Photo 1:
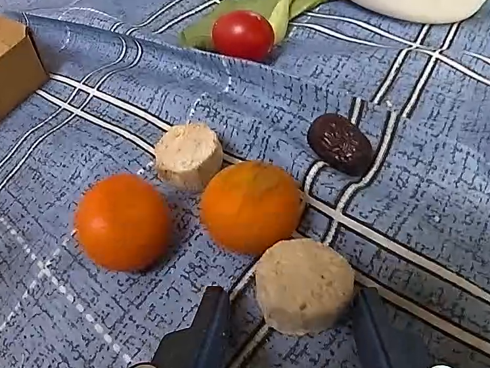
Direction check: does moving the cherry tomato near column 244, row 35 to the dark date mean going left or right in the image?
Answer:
right
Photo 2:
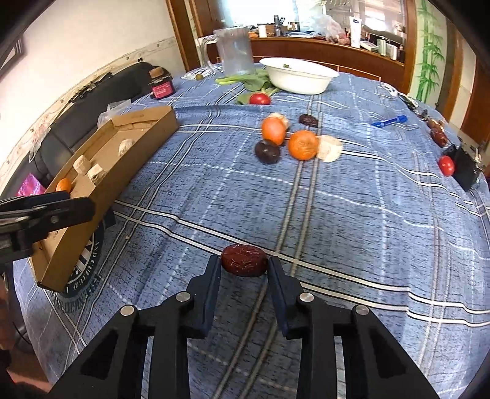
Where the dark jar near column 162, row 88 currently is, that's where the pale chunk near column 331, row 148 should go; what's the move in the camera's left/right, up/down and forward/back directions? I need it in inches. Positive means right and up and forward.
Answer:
-12, 10, 8
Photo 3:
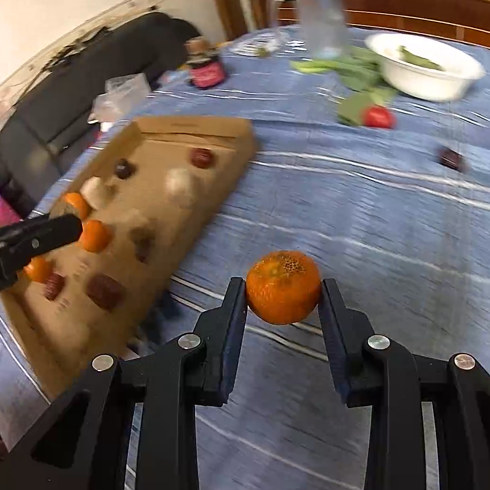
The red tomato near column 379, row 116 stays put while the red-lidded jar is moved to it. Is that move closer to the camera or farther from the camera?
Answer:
closer
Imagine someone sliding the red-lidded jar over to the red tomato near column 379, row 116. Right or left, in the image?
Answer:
right
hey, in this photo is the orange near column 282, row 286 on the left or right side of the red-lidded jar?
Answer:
right
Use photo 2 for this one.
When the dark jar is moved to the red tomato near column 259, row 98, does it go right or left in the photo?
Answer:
right
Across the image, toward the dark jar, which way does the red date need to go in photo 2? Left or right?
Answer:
left
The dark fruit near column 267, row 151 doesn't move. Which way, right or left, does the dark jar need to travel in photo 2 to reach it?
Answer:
right
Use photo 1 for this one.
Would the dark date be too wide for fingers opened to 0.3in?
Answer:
yes
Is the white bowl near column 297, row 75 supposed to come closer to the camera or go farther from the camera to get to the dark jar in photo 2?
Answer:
farther
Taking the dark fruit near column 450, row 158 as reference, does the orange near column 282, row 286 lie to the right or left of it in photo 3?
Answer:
left
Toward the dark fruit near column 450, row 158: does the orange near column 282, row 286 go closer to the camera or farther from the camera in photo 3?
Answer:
farther
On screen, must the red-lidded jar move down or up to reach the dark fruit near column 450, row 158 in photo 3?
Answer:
down
